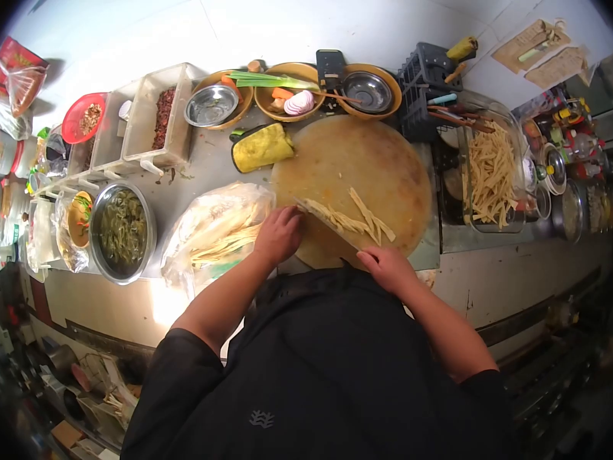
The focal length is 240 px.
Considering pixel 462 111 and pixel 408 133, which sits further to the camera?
pixel 408 133

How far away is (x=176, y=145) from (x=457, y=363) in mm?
757

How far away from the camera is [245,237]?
0.574 metres

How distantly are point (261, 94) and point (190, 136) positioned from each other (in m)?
0.240

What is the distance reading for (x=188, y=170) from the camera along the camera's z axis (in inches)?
23.51

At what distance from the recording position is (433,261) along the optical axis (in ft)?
1.961

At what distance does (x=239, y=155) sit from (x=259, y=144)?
0.058 meters

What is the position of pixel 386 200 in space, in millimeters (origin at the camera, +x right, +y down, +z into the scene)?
(207, -77, 582)

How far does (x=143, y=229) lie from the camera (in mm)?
534

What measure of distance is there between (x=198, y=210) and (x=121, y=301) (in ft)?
5.303

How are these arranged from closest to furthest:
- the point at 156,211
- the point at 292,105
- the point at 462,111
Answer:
the point at 462,111 < the point at 292,105 < the point at 156,211

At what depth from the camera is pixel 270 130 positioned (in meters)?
0.572

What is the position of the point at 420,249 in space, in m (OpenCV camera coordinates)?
(0.312, 0.055, 0.593)

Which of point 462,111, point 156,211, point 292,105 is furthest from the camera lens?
point 156,211

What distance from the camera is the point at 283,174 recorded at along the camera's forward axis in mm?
581

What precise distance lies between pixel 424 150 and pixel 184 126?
27.04 inches

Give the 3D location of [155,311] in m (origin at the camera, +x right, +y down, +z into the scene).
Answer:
(-1.039, 0.560, 1.305)

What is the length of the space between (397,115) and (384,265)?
0.448 meters

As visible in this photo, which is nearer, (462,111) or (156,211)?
(462,111)

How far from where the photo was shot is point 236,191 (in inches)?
19.23

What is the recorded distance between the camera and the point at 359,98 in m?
0.602

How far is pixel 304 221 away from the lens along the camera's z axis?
1.830ft
